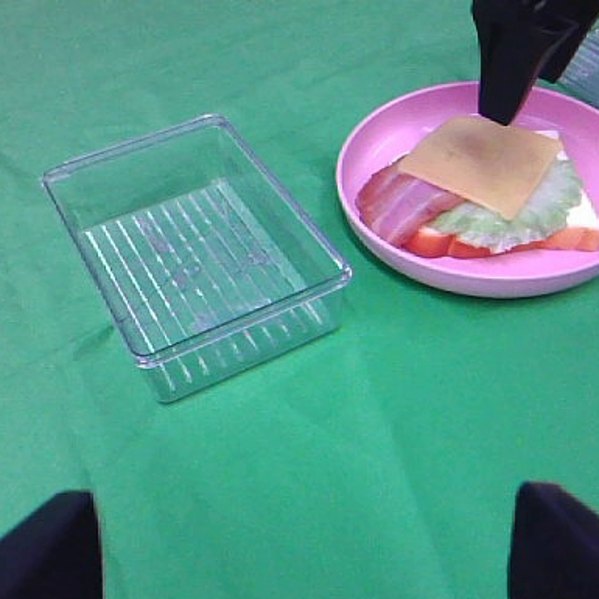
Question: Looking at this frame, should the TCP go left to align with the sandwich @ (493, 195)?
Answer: Nope.

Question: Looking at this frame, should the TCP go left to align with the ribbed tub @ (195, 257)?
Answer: Yep.

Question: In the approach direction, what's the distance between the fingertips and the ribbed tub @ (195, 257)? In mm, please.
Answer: 403 mm.

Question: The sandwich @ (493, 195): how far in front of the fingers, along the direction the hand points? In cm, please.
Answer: 39.6 cm.

